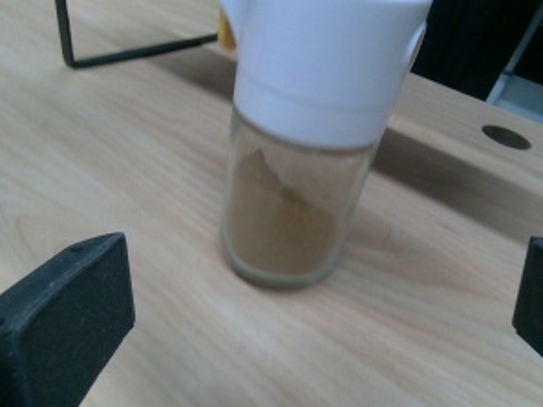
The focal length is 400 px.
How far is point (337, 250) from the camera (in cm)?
15.0
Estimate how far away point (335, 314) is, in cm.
14.3
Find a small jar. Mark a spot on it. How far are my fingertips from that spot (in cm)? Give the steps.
Where the fingertips would meet: at (317, 242), depth ≈ 11.2 cm
Small jar: at (293, 187), depth ≈ 11.7 cm
Ahead = object depth - fingertip depth = 11.7 - 11.2 = 0.5 cm
Right of the fingertips ≈ -0.7 cm
Down from the fingertips ≈ -1.6 cm
Straight-line distance = sqrt(ahead^2 + right^2 + down^2) = sqrt(0.5^2 + (-0.7)^2 + (-1.6)^2) = 1.8 cm
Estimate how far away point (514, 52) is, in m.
1.11
